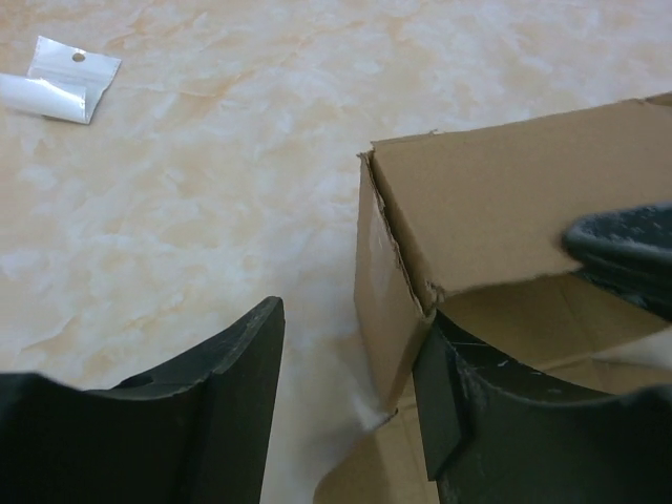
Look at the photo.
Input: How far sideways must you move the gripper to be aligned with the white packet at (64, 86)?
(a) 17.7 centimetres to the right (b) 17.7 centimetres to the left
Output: (b)
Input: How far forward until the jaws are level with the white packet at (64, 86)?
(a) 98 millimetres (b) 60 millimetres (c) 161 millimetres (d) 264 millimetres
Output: (c)
